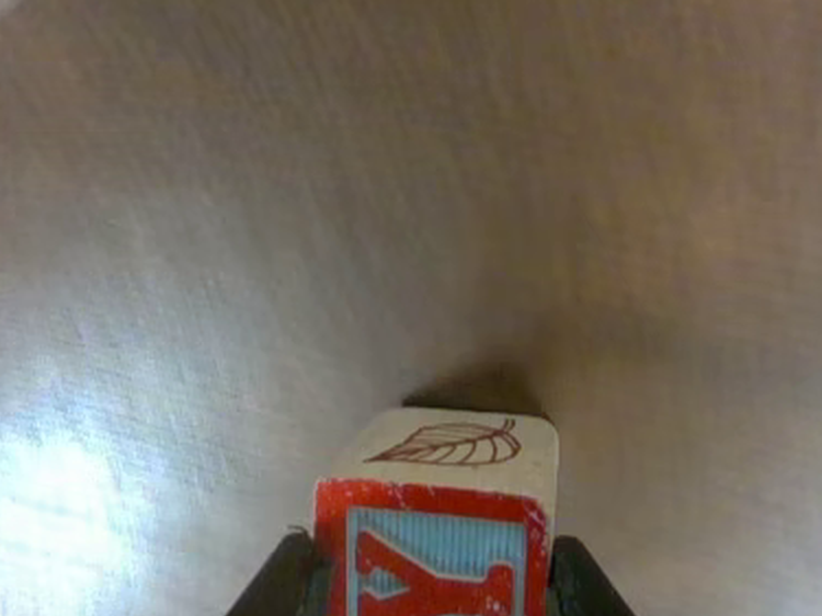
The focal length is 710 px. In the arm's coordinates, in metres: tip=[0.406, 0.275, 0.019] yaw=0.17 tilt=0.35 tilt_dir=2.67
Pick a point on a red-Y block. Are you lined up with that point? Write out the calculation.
Red-Y block: at (439, 546)
Spot straight below the gripper: (428, 574)
Gap right in the image ≈ 0.004 m
Gap up in the image ≈ 0.011 m
Image right, in the arm's axes = (cos(yaw), sin(yaw)) = (cos(0.17), sin(0.17)) = (0.986, 0.169)
Image up, in the arm's axes = (-sin(yaw), cos(yaw)) = (-0.169, 0.986)
Move = gap right × image right + gap up × image up = 0.004 × (0.986, 0.169) + 0.011 × (-0.169, 0.986) = (0.002, 0.012) m
Target = tip + move = (0.406, 0.275) + (0.002, 0.012) = (0.408, 0.287) m
Distance to move = √(0.002² + 0.012²) = 0.012 m
Lined up (within 0.02 m)? 0.012 < 0.02, so yes
